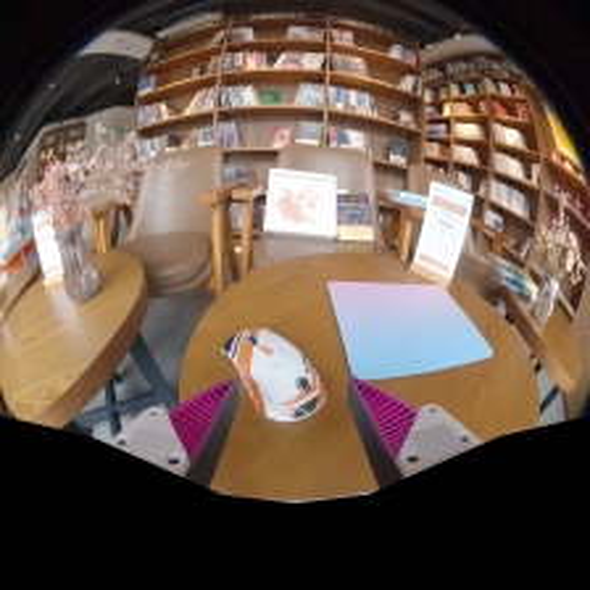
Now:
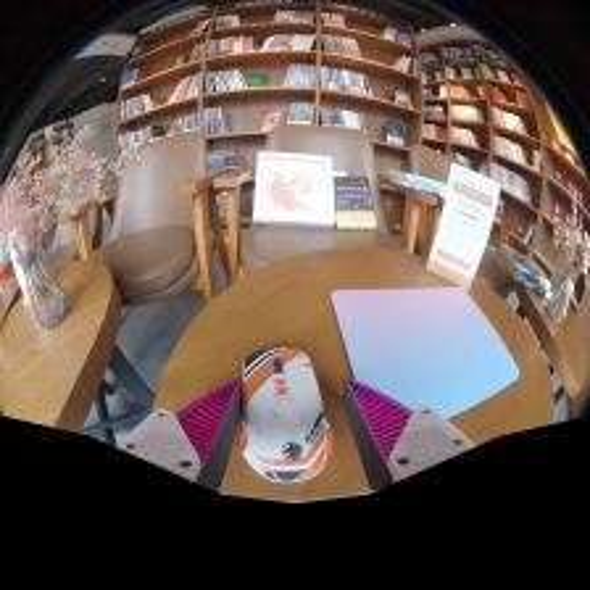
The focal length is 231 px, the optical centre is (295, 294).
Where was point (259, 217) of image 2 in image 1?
[269, 227]
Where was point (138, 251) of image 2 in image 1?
[158, 251]
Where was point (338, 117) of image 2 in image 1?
[344, 136]
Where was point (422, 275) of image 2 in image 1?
[407, 275]
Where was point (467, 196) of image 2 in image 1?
[444, 208]
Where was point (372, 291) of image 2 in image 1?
[361, 283]
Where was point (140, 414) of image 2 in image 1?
[148, 399]
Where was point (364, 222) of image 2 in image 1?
[363, 235]
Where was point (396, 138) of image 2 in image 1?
[398, 157]
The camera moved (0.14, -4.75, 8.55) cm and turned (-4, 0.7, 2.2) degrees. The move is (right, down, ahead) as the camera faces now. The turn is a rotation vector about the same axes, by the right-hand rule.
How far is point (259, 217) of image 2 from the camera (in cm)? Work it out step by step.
Match in image 1: (269, 227)
Lens distortion: small
Corrected for the turn = (269, 227) rotated by (4, -0.7, -2.2) degrees = (263, 210)
Shift in y = 210 - 217 = -7 px, too small to triangulate
Estimated depth ≈ 75.3 cm
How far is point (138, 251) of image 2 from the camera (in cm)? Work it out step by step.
Match in image 1: (158, 251)
Lens distortion: too large to triangulate
Estimated depth ≈ 62.3 cm
